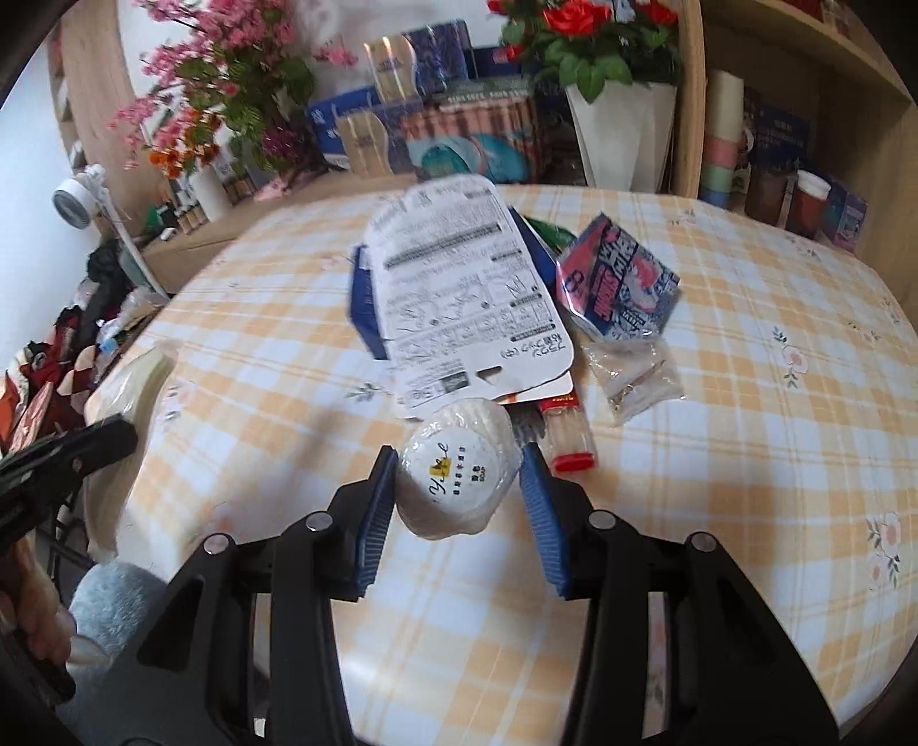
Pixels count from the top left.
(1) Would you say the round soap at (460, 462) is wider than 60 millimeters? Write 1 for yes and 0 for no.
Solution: 0
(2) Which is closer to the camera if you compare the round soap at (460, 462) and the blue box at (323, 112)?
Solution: round soap
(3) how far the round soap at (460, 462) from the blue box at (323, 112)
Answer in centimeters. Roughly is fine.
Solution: 100
